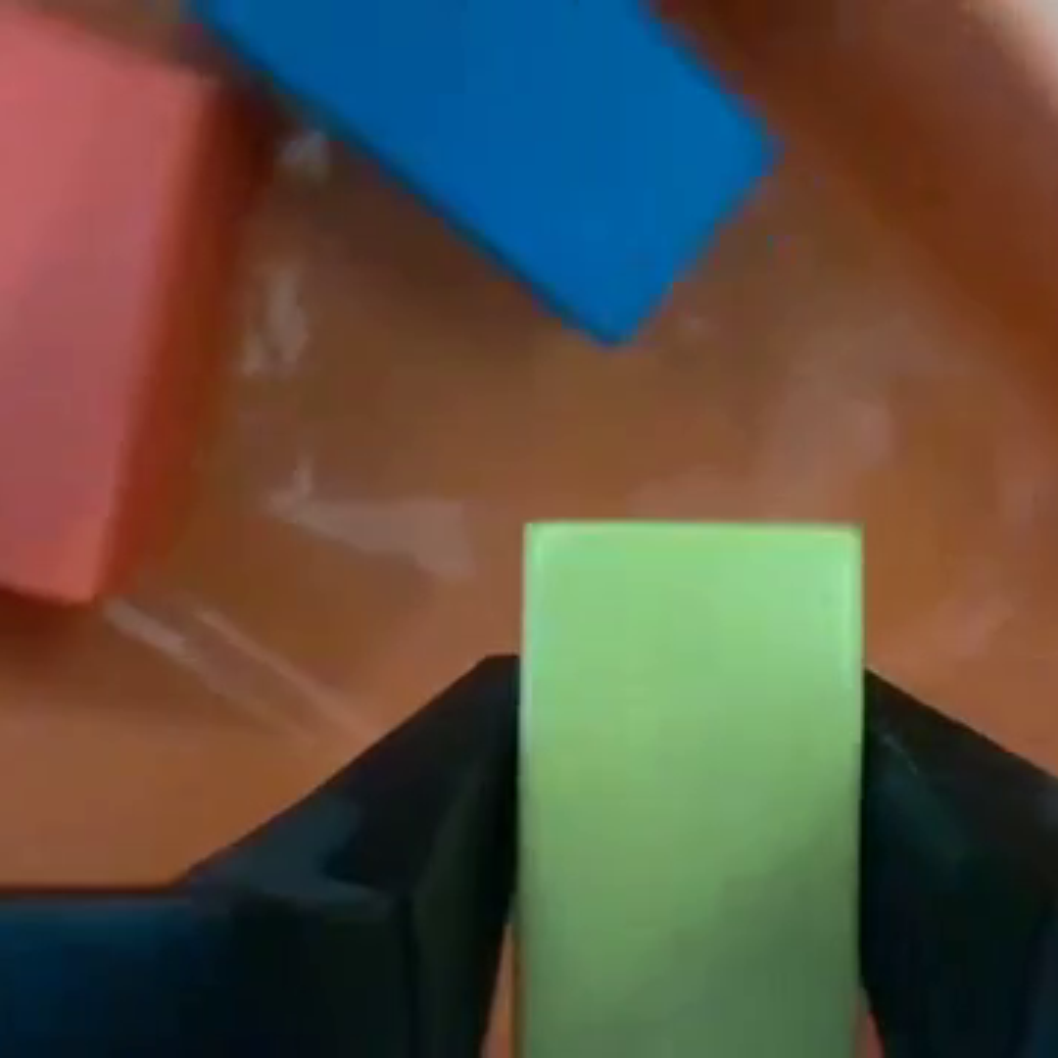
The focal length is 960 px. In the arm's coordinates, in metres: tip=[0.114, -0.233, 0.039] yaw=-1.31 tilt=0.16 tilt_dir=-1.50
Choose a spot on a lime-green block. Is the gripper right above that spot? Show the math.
Lime-green block: at (692, 618)
Spot straight below the gripper: (673, 703)
Gap right in the image ≈ -0.005 m
Gap up in the image ≈ 0.022 m
Image right, in the arm's axes = (cos(yaw), sin(yaw)) = (cos(-1.31), sin(-1.31)) = (0.258, -0.966)
Image up, in the arm's axes = (-sin(yaw), cos(yaw)) = (0.966, 0.258)
Move = gap right × image right + gap up × image up = -0.005 × (0.258, -0.966) + 0.022 × (0.966, 0.258) = (0.020, 0.011) m
New position = tip + move = (0.114, -0.233) + (0.020, 0.011) = (0.134, -0.222) m
Distance to move = √(0.020² + 0.011²) = 0.023 m
Lined up (within 0.02 m)? 0.023 ≥ 0.02, so no
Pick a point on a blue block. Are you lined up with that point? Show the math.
Blue block: at (536, 107)
Spot straight below the gripper: (673, 703)
Gap right in the image ≈ -0.012 m
Gap up in the image ≈ 0.064 m
Image right, in the arm's axes = (cos(yaw), sin(yaw)) = (cos(-1.31), sin(-1.31)) = (0.258, -0.966)
Image up, in the arm's axes = (-sin(yaw), cos(yaw)) = (0.966, 0.258)
Move = gap right × image right + gap up × image up = -0.012 × (0.258, -0.966) + 0.064 × (0.966, 0.258) = (0.059, 0.028) m
New position = tip + move = (0.114, -0.233) + (0.059, 0.028) = (0.173, -0.205) m
Distance to move = √(0.059² + 0.028²) = 0.065 m
Lined up (within 0.02 m)? 0.065 ≥ 0.02, so no
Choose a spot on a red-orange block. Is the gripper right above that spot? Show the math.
Red-orange block: at (66, 177)
Spot straight below the gripper: (673, 703)
Gap right in the image ≈ -0.062 m
Gap up in the image ≈ 0.058 m
Image right, in the arm's axes = (cos(yaw), sin(yaw)) = (cos(-1.31), sin(-1.31)) = (0.258, -0.966)
Image up, in the arm's axes = (-sin(yaw), cos(yaw)) = (0.966, 0.258)
Move = gap right × image right + gap up × image up = -0.062 × (0.258, -0.966) + 0.058 × (0.966, 0.258) = (0.040, 0.075) m
New position = tip + move = (0.114, -0.233) + (0.040, 0.075) = (0.154, -0.158) m
Distance to move = √(0.040² + 0.075²) = 0.085 m
Lined up (within 0.02 m)? 0.085 ≥ 0.02, so no
